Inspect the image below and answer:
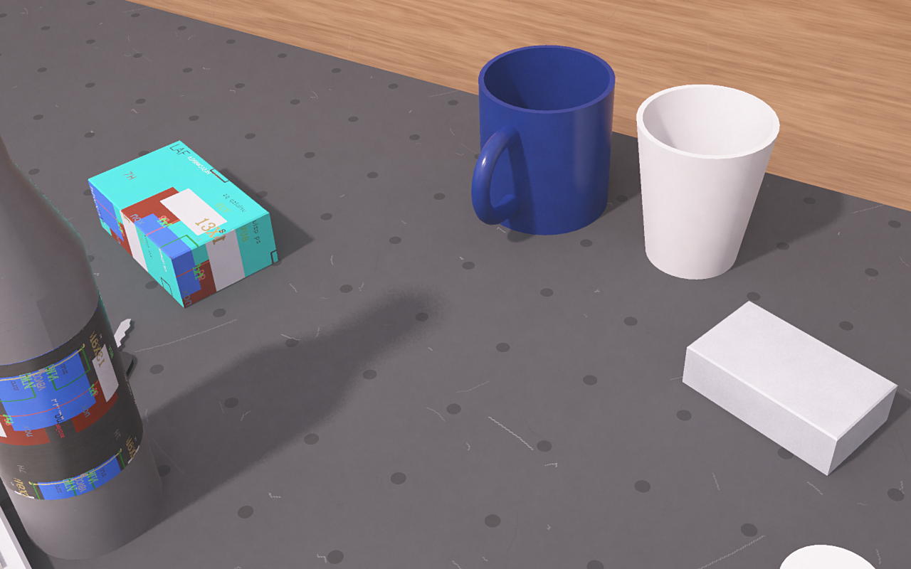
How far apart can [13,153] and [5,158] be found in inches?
14.57

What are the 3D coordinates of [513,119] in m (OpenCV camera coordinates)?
(0.031, -0.087, 0.580)

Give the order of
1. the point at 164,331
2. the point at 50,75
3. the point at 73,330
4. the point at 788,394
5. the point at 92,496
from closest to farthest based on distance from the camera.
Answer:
the point at 73,330, the point at 92,496, the point at 788,394, the point at 164,331, the point at 50,75

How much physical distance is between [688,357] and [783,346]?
44mm

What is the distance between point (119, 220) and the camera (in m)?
0.61

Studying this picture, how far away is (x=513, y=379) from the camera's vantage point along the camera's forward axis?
536 mm

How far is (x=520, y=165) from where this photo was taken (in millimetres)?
597

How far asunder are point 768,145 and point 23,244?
34.5 centimetres

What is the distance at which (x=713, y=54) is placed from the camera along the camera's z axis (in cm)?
80.0

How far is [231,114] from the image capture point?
29.06 inches

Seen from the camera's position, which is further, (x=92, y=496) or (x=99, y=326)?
(x=92, y=496)

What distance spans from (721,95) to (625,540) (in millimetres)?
248

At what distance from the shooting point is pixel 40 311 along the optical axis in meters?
0.38

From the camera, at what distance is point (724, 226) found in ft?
1.84

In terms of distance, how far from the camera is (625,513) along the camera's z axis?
0.47 metres

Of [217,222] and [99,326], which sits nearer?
[99,326]

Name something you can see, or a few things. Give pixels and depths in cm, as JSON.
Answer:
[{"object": "mug", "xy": [544, 145], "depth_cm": 58.4}, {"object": "cup", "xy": [700, 187], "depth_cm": 54.0}]

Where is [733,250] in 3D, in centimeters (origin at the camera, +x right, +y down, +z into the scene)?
(14.8, -1.8, 58.2)
